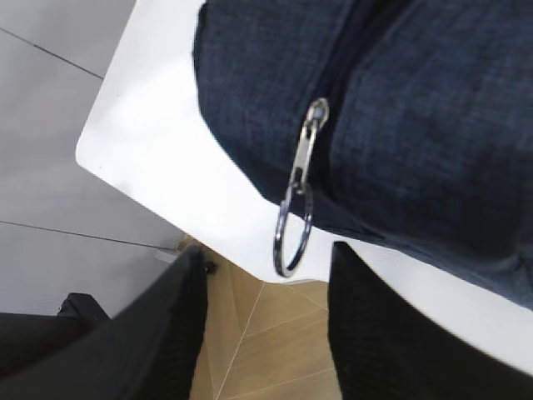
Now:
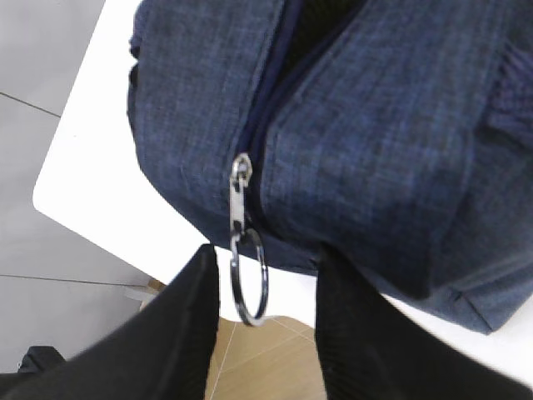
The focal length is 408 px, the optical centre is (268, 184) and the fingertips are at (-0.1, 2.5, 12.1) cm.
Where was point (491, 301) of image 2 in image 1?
out of view
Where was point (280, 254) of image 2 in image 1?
[330, 215]
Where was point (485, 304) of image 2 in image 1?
out of view
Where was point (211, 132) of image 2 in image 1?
[283, 77]
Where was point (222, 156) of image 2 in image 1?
[295, 101]
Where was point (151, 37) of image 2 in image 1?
out of view
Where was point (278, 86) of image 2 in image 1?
[365, 30]
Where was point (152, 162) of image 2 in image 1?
[215, 106]
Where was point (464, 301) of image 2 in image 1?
[524, 271]
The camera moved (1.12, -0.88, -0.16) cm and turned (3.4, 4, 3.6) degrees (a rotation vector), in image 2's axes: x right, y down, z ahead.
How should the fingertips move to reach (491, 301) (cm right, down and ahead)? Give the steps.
In image 1: out of view, so can't triangulate
Estimated depth ≈ 16.2 cm
Right of the camera = (x - centre x) * depth / focal length = (491 - 268) * 16.2 / 408 = 8.9 cm
Down from the camera = (y - centre y) * depth / focal length = (301 - 184) * 16.2 / 408 = 4.6 cm
Offset = (right, down, depth) - fingertips = (8.9, 4.6, 16.2) - (-0.1, 2.5, 12.1) = (9.0, 2.1, 4.1) cm
Between the fingers? no
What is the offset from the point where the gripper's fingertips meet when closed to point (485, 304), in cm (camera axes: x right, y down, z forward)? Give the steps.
In image 1: out of view, so can't triangulate
Estimated depth ≈ 16.3 cm
Right of the camera = (x - centre x) * depth / focal length = (485 - 268) * 16.3 / 408 = 8.7 cm
Down from the camera = (y - centre y) * depth / focal length = (304 - 184) * 16.3 / 408 = 4.8 cm
Offset = (right, down, depth) - fingertips = (8.7, 4.8, 16.3) - (-0.1, 2.5, 12.1) = (8.8, 2.3, 4.2) cm
Between the fingers? no
